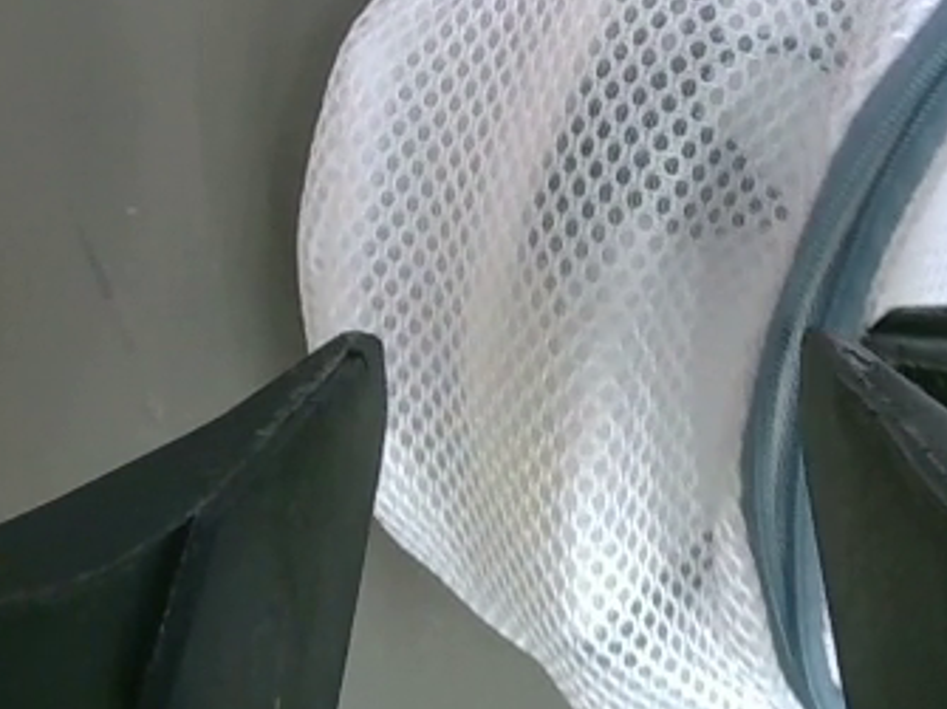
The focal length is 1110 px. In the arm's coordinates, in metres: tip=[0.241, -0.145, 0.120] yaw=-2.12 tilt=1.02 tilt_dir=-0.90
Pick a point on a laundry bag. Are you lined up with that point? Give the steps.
Laundry bag: at (674, 117)
Where the gripper would land, going straight down: (456, 342)
Error right in the image ≈ 0.023 m
Error up in the image ≈ 0.037 m
Image right, in the arm's axes = (cos(yaw), sin(yaw)) = (cos(-2.12), sin(-2.12)) = (-0.522, -0.853)
Image up, in the arm's axes = (-sin(yaw), cos(yaw)) = (0.853, -0.522)
Move = error right · image right + error up · image up = 0.023 · (-0.522, -0.853) + 0.037 · (0.853, -0.522) = (0.020, -0.039) m
Target = tip + move = (0.241, -0.145) + (0.020, -0.039) = (0.261, -0.184) m
Distance to move = √(0.020² + (-0.039)²) = 0.044 m
Lined up (within 0.02 m)? 0.044 ≥ 0.02, so no
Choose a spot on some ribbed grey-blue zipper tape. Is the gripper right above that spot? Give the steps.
Ribbed grey-blue zipper tape: at (894, 136)
Where the gripper would land, going straight down: (456, 342)
Error right in the image ≈ 0.044 m
Error up in the image ≈ 0.032 m
Image right, in the arm's axes = (cos(yaw), sin(yaw)) = (cos(-2.12), sin(-2.12)) = (-0.522, -0.853)
Image up, in the arm's axes = (-sin(yaw), cos(yaw)) = (0.853, -0.522)
Move = error right · image right + error up · image up = 0.044 · (-0.522, -0.853) + 0.032 · (0.853, -0.522) = (0.004, -0.054) m
Target = tip + move = (0.241, -0.145) + (0.004, -0.054) = (0.245, -0.199) m
Distance to move = √(0.004² + (-0.054)²) = 0.054 m
Lined up (within 0.02 m)? 0.054 ≥ 0.02, so no
